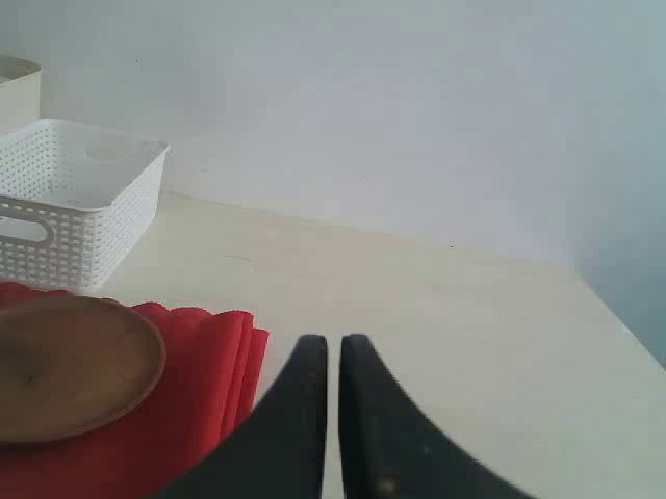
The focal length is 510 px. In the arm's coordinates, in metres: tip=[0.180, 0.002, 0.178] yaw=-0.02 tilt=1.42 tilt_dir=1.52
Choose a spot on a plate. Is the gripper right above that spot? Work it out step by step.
Plate: pixel (68, 364)
Going straight down, the gripper lands: below the picture
Gap right in the picture ≈ -0.146 m
Gap up in the picture ≈ 0.186 m
Picture right, in the arm's axes = (cos(yaw), sin(yaw)) = (cos(-0.02), sin(-0.02)) = (1.000, -0.020)
Picture up, in the arm's axes = (-sin(yaw), cos(yaw)) = (0.020, 1.000)
Move = gap right · picture right + gap up · picture up = -0.146 · (1.000, -0.020) + 0.186 · (0.020, 1.000) = (-0.142, 0.189) m
Goal = tip + move = (0.180, 0.002) + (-0.142, 0.189) = (0.038, 0.191) m
Length of the move = √((-0.142)² + 0.189²) = 0.236 m
Lined up (within 0.02 m)? 0.236 ≥ 0.02, so no
